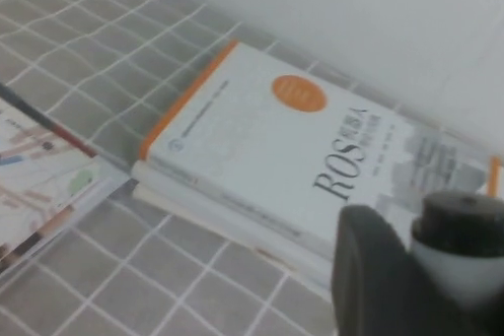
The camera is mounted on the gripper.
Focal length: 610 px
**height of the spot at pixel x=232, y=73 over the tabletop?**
38 mm

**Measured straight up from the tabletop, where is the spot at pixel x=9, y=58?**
0 mm

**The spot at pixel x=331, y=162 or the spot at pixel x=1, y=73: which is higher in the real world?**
The spot at pixel x=331, y=162

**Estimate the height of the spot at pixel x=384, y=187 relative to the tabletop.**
39 mm

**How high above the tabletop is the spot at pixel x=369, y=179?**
38 mm

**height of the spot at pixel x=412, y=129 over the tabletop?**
38 mm

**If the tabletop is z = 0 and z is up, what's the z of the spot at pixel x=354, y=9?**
73 mm

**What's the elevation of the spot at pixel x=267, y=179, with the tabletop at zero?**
36 mm

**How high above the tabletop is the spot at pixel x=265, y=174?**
36 mm

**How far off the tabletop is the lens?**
362 mm

